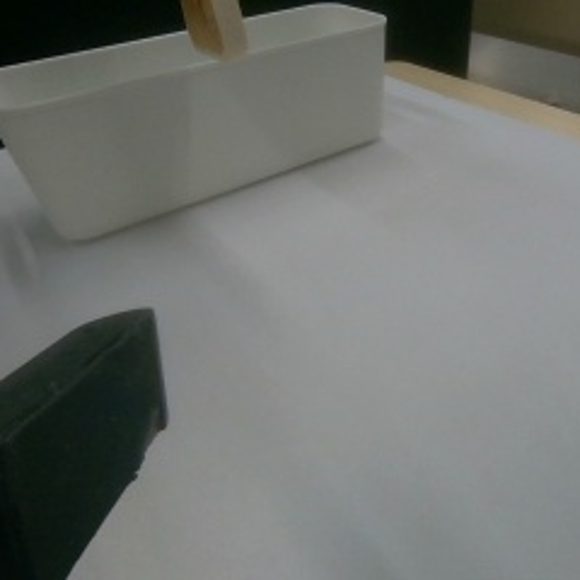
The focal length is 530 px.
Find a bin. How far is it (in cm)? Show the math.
Location: (184, 109)
Endpoints: (16, 164), (385, 32)
Size in pixels = sqrt((385 - 16)**2 + (164 - 32)**2) = 392 px
Physical size ~ 26.3 cm
Depth = focal length * physical size / size in pixels = 530 * 26.3 / 392 = 35.6 cm
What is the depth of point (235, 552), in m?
0.187
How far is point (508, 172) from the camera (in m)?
0.395
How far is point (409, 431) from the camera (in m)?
0.223
